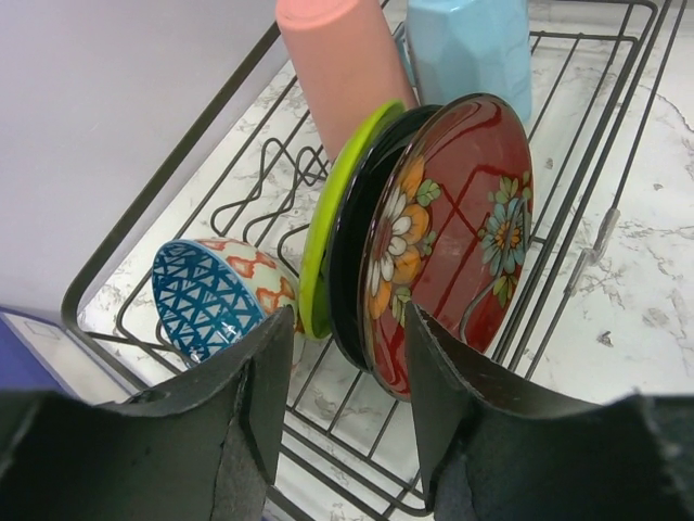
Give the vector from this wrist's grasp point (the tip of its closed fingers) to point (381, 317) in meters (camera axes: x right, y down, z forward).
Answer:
(0.014, 0.006, 0.043)

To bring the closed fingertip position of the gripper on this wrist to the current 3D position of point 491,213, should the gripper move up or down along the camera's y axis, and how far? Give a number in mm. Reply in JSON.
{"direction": "up", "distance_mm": 48}

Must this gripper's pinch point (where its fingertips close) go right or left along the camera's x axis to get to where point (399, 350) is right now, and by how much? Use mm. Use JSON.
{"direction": "right", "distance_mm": 24}

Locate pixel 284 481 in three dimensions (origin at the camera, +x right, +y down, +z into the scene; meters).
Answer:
(-0.045, 0.145, 0.279)

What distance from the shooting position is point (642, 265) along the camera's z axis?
27.1 centimetres

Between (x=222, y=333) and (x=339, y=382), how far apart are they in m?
0.09

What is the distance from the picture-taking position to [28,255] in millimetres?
358

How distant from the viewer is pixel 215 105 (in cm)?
30.2

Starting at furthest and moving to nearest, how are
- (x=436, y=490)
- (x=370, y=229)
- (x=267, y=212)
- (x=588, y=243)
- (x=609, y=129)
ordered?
(x=267, y=212), (x=609, y=129), (x=588, y=243), (x=370, y=229), (x=436, y=490)

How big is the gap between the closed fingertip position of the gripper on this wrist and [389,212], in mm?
52

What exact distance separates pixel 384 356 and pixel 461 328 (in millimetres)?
68

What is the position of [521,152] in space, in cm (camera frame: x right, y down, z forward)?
(9.5, -6.2, 24.1)

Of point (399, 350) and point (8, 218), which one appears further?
point (8, 218)

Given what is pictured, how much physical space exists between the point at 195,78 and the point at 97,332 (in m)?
0.26

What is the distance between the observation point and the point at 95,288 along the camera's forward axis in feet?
1.35

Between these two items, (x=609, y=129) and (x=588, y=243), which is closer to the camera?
(x=588, y=243)

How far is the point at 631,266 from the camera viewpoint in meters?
0.27

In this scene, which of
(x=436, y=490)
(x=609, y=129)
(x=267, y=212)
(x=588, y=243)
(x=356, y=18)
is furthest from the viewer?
(x=267, y=212)

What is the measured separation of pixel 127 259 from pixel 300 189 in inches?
7.55

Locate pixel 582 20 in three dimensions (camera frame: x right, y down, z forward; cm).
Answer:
(20.7, -21.8, 37.9)

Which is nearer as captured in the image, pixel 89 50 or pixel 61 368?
pixel 61 368

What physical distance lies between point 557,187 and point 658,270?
87 millimetres

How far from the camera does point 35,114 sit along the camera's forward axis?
1.063 feet

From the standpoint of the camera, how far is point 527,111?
307 mm

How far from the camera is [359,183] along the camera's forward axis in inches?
7.36

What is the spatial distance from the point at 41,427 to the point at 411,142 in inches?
6.23

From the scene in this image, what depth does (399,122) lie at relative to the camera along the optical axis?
197 millimetres
